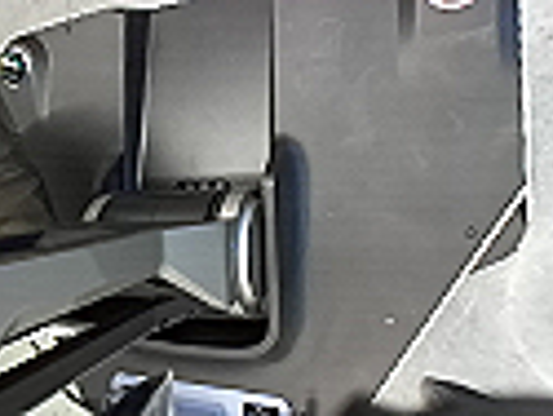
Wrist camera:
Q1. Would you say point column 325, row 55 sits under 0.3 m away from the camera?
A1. No.

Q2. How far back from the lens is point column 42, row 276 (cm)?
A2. The camera sees point column 42, row 276 at a depth of 18.3 cm.

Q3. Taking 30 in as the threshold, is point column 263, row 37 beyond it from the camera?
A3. No.

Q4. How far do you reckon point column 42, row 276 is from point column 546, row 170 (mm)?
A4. The distance separating point column 42, row 276 and point column 546, row 170 is roughly 669 mm.

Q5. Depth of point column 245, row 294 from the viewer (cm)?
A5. From the lens, point column 245, row 294 is about 34.8 cm away.

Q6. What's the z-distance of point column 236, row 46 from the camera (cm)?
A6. The depth of point column 236, row 46 is 47.9 cm.

